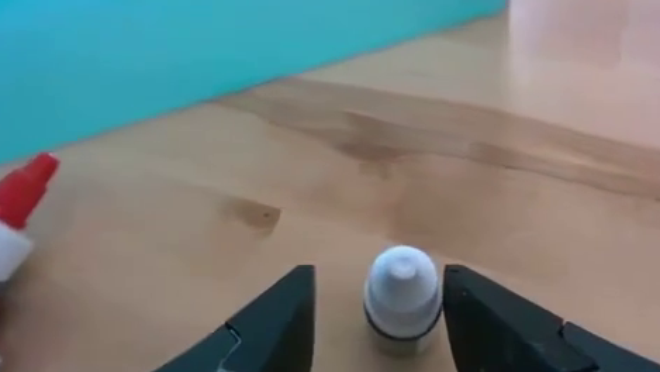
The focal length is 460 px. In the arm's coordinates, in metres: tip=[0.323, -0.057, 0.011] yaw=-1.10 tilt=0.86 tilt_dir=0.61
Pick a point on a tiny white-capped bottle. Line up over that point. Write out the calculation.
Tiny white-capped bottle: at (400, 299)
Spot straight below the gripper: (389, 291)
Offset right in the image ~ 0.003 m
Offset up in the image ~ -0.004 m
Image right, in the arm's axes = (cos(yaw), sin(yaw)) = (cos(-1.10), sin(-1.10)) = (0.454, -0.891)
Image up, in the arm's axes = (-sin(yaw), cos(yaw)) = (0.891, 0.454)
Move = offset right * image right + offset up * image up = 0.003 * (0.454, -0.891) + (-0.004) * (0.891, 0.454) = (-0.002, -0.004) m
Goal = tip + move = (0.323, -0.057) + (-0.002, -0.004) = (0.321, -0.061) m
Distance to move = sqrt((-0.002)**2 + (-0.004)**2) = 0.004 m
Lined up already (within 0.02 m)? 0.004 < 0.02, so yes
